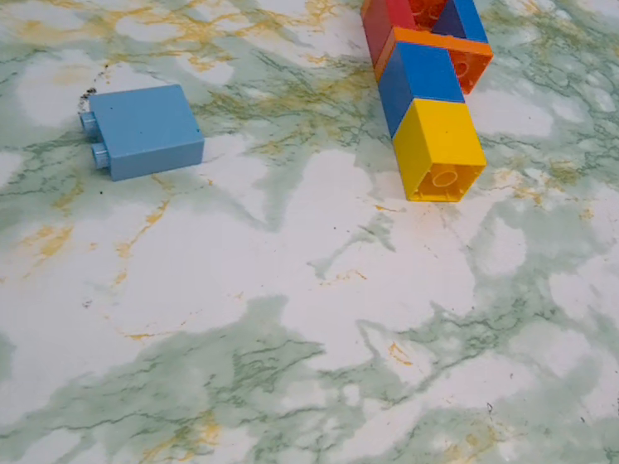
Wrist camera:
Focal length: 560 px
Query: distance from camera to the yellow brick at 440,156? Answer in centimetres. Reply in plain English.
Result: The yellow brick at 440,156 sits about 27.4 cm away.
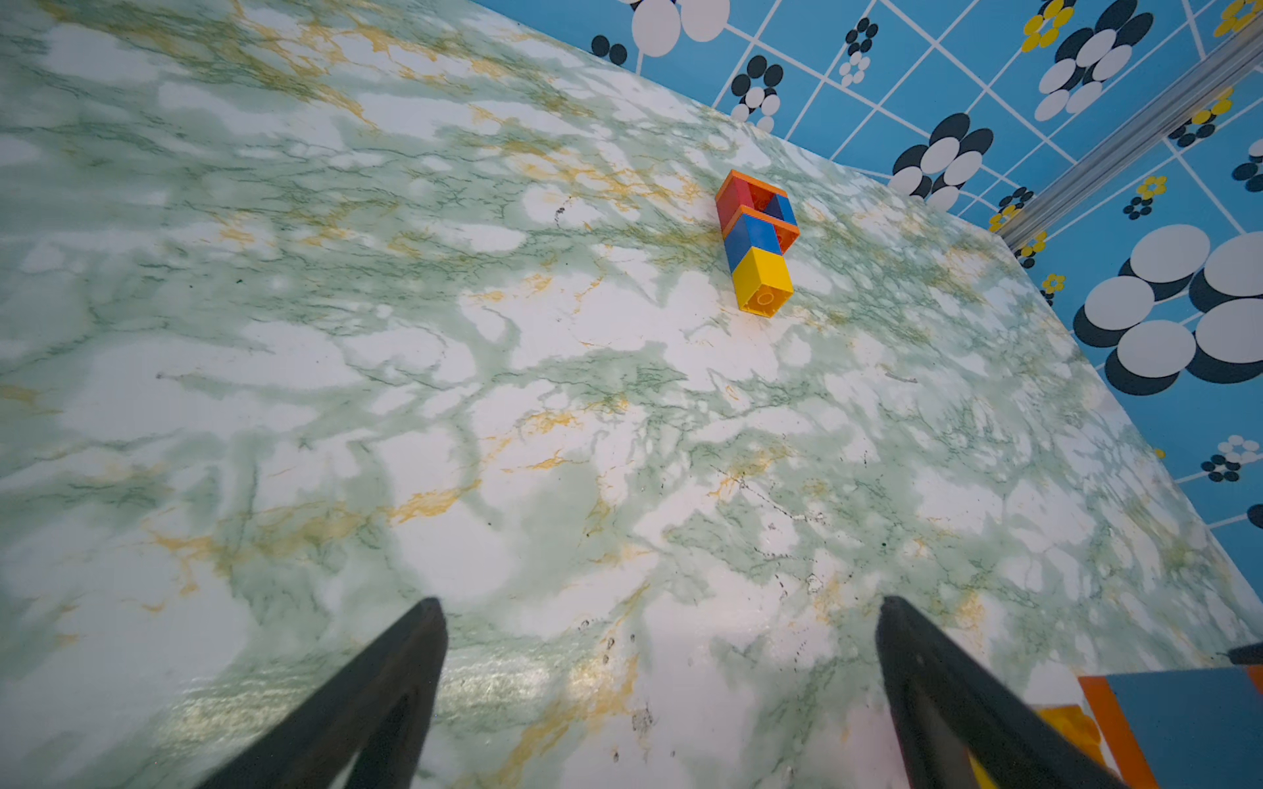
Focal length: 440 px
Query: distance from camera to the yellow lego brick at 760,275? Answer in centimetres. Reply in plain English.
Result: The yellow lego brick at 760,275 sits about 34.6 cm away.
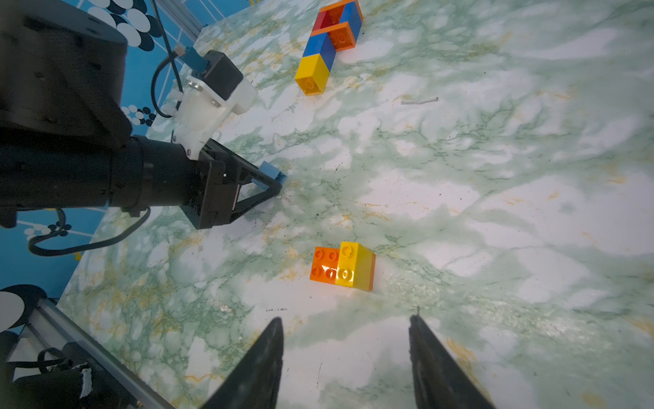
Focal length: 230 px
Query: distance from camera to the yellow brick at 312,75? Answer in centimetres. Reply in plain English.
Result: The yellow brick at 312,75 sits about 31.5 cm away.
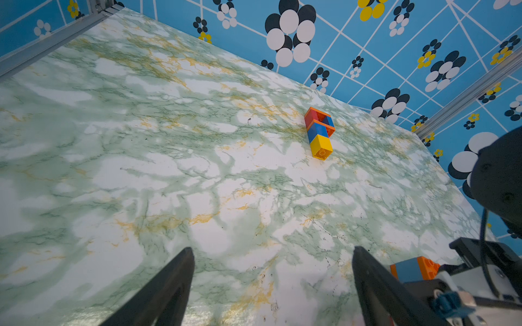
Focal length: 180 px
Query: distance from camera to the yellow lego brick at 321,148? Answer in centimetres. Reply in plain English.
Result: The yellow lego brick at 321,148 sits about 38.8 cm away.
